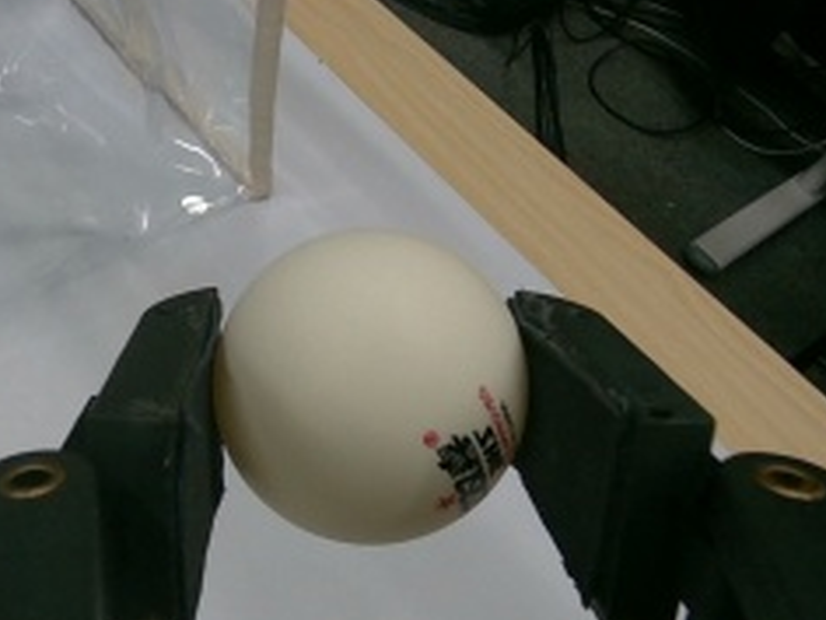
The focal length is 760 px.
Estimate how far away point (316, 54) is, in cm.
46.4
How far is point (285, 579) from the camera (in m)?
0.264
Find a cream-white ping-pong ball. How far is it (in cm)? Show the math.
Pixel: (369, 376)
Edges: (371, 232), (371, 541)
Apparent size = 541 − 232 = 309 px
Real size ≈ 3.5 cm
Depth = focal length × real size ÷ apparent size = 760 × 3.5 ÷ 309 = 8.6 cm
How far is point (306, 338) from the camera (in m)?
0.082
